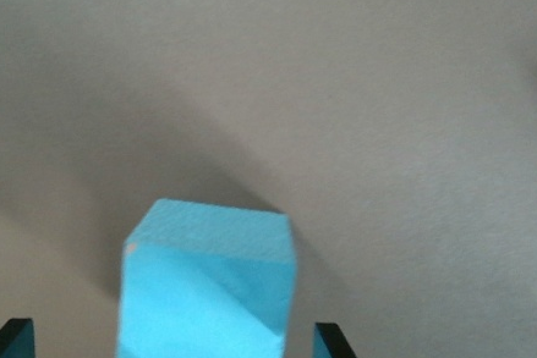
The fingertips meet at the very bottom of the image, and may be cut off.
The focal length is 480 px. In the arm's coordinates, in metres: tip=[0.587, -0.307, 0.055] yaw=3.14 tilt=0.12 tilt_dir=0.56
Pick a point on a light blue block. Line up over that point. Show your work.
Light blue block: at (203, 315)
Spot straight below the gripper: (175, 344)
Offset right in the image ≈ 0.011 m
Offset up in the image ≈ 0.011 m
Image right, in the arm's axes = (cos(yaw), sin(yaw)) = (cos(3.14), sin(3.14)) = (-1.000, 0.002)
Image up, in the arm's axes = (-sin(yaw), cos(yaw)) = (-0.002, -1.000)
Move = offset right × image right + offset up × image up = 0.011 × (-1.000, 0.002) + 0.011 × (-0.002, -1.000) = (-0.011, -0.011) m
New position = tip + move = (0.587, -0.307) + (-0.011, -0.011) = (0.576, -0.318) m
Distance to move = √((-0.011)² + (-0.011)²) = 0.016 m
Lined up already (within 0.02 m)? 0.016 < 0.02, so yes
